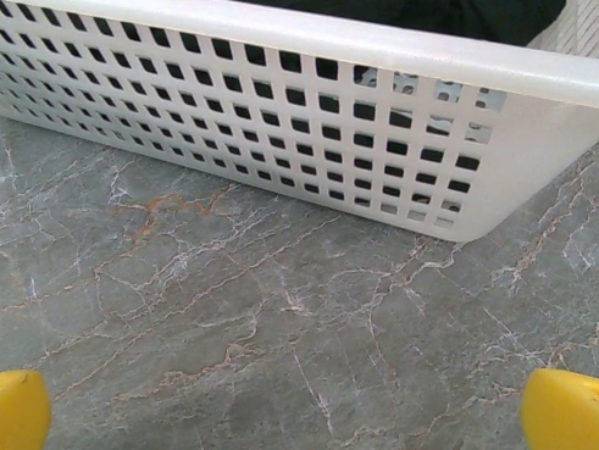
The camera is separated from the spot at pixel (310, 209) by 8.4 inches.
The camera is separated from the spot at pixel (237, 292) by 7.4 inches.
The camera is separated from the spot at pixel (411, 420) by 6.1 inches.
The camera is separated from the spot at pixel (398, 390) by 6.4 inches.
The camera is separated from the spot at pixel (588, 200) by 8.4 inches.
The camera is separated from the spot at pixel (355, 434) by 6.0 inches.
